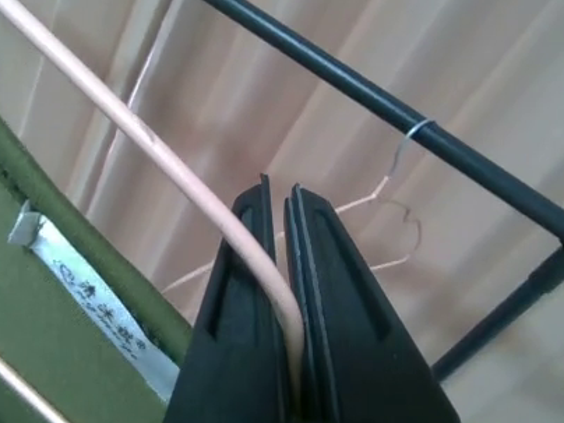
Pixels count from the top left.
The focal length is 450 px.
* **nearer item, point (450, 115) vs point (0, 49):** Point (450, 115).
* **estimated depth of point (168, 123):** 78.2 centimeters.
* **distance from camera to point (148, 48):** 74.5 centimeters.
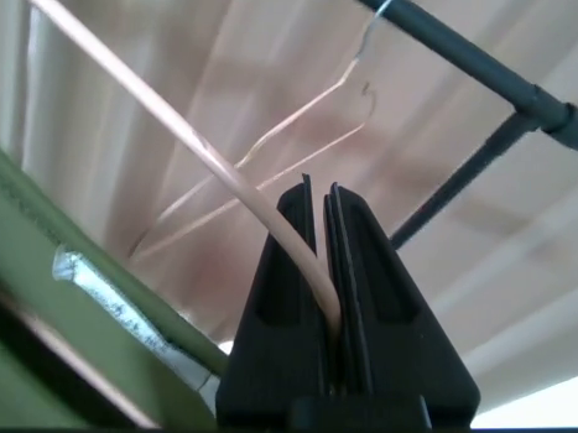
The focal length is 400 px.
* **nearer item, point (370, 87) vs point (472, 330):** Point (370, 87).
* **estimated depth of point (496, 385):** 102.5 centimeters.
* **distance from camera to point (255, 168):** 80.6 centimeters.
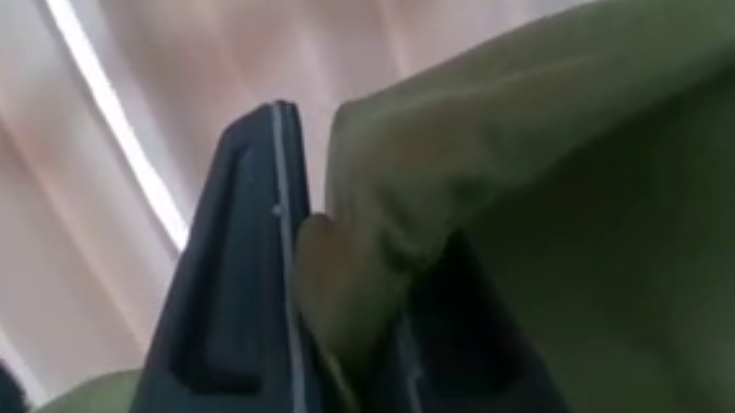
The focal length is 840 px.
* **estimated depth of point (73, 287):** 89.3 centimeters.
* **distance from camera to point (6, 27):** 68.5 centimeters.
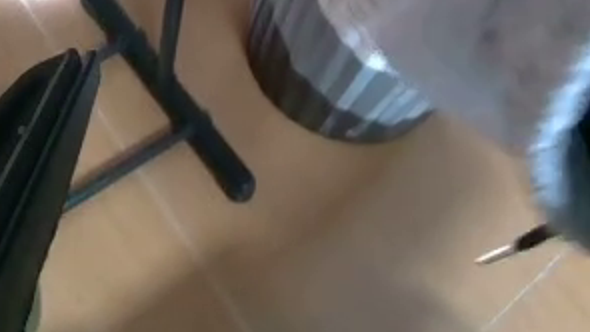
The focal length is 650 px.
* **estimated depth of point (275, 131):** 91.2 centimeters.
* **distance from camera to point (255, 39):** 86.0 centimeters.
